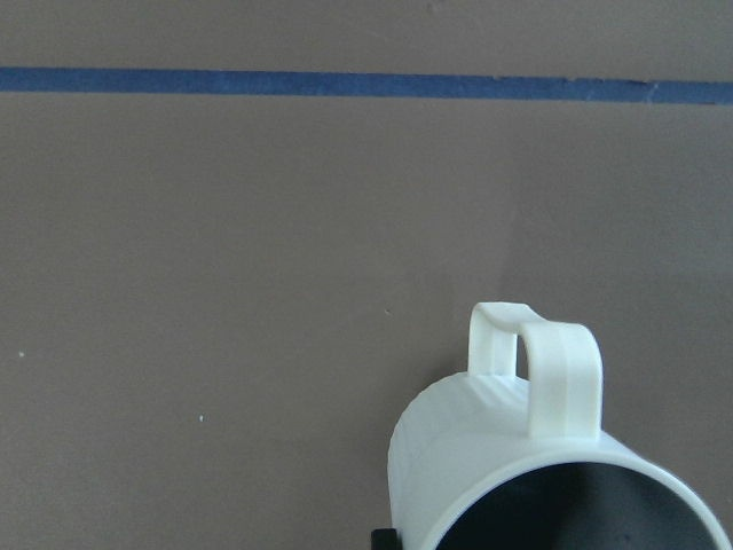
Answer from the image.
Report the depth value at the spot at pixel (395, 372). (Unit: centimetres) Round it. 23 cm
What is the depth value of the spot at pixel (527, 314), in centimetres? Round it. 22 cm
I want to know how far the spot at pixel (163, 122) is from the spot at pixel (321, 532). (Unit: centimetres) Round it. 19 cm
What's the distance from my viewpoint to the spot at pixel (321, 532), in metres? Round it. 0.23 m
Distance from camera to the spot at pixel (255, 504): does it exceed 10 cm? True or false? true
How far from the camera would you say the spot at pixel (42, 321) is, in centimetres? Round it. 22 cm
